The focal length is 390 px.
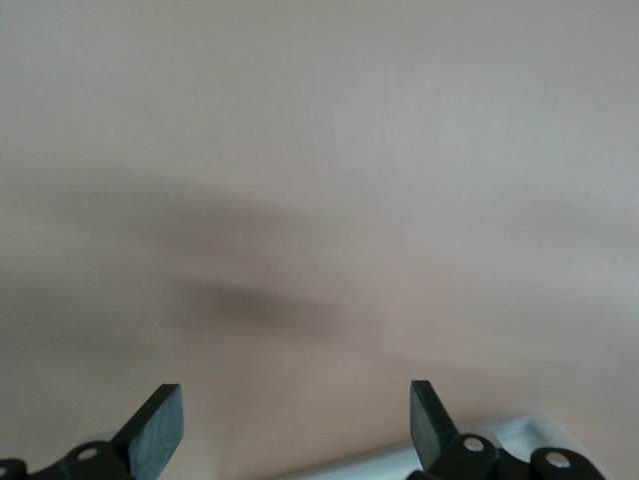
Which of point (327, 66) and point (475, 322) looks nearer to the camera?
point (327, 66)

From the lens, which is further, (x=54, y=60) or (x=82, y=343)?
(x=82, y=343)

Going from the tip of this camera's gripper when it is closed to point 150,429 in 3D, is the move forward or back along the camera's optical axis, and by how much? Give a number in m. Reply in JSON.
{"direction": "back", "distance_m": 0.041}

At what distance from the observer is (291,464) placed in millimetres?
325

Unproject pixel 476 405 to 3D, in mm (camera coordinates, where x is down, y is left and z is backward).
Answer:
(132, -126, -314)

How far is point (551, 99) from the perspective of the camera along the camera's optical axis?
10.45 inches

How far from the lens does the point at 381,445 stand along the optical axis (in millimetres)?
322

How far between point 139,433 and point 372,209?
20.6 centimetres

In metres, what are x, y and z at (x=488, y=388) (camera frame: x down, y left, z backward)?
(0.117, -0.135, -0.311)

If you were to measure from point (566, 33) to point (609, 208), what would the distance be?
12.6 centimetres

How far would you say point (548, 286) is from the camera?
0.294m

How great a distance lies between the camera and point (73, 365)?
0.999 ft

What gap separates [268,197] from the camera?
0.912ft

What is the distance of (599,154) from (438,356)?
0.617 ft

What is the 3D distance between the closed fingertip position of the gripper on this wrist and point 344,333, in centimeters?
13.9

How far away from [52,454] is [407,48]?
0.422 m

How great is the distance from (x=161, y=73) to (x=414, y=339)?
10.46 inches

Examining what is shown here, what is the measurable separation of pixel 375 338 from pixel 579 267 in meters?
0.163

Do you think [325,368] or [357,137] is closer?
[357,137]

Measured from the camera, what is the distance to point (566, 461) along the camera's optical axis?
9.4cm

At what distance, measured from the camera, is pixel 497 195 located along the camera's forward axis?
0.916 ft

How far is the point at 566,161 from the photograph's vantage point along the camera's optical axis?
274mm

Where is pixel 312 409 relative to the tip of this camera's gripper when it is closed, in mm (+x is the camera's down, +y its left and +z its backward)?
(72, -2, -150)

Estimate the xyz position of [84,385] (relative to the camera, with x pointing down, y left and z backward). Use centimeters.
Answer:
(11.3, 19.1, -30.8)

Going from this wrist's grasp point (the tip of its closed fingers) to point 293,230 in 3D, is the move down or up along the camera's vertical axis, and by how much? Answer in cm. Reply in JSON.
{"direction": "up", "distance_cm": 7.2}
